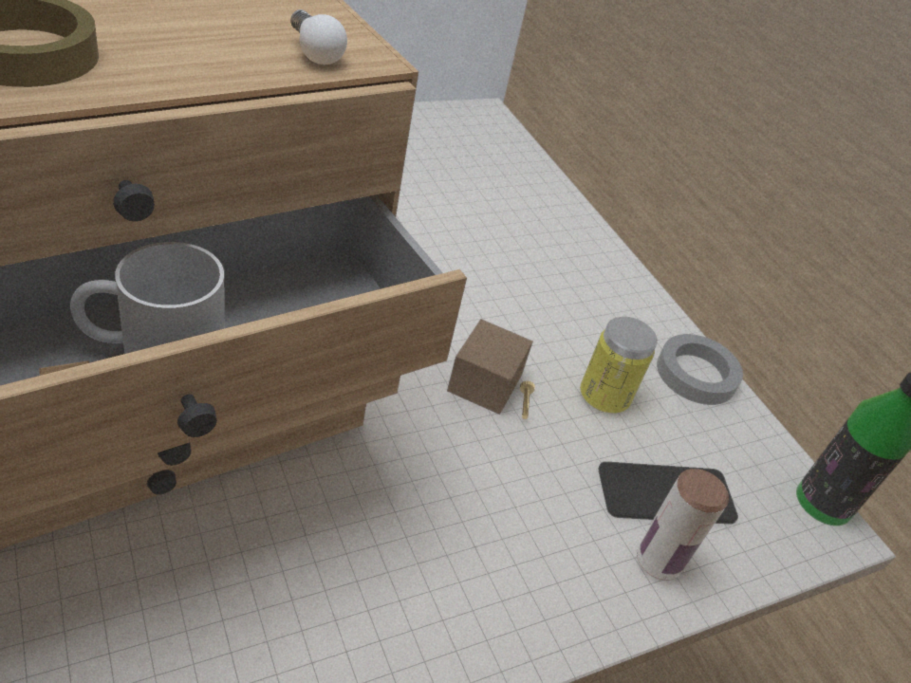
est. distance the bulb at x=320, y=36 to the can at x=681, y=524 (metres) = 0.567
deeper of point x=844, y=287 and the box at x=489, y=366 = point x=844, y=287
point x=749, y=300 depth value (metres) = 2.420
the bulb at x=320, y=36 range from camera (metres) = 0.644
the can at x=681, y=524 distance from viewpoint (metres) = 0.836
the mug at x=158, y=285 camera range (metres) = 0.693
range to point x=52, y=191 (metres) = 0.578
